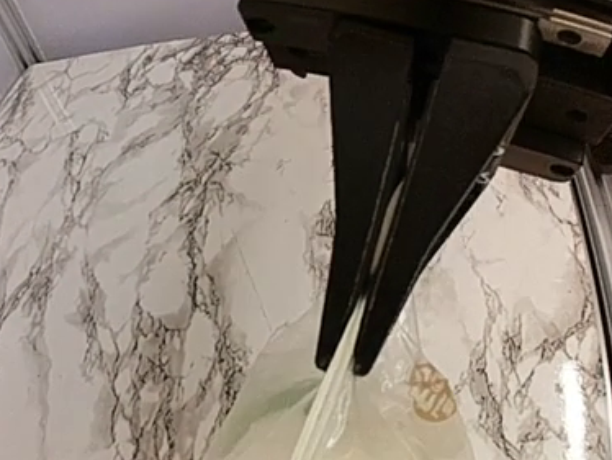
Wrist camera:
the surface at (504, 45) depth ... 11.0cm
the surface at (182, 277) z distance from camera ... 44.6cm
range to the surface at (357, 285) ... 12.2cm
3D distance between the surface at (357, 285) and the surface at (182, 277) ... 34.5cm
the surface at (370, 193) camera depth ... 11.9cm
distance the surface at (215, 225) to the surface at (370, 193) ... 37.1cm
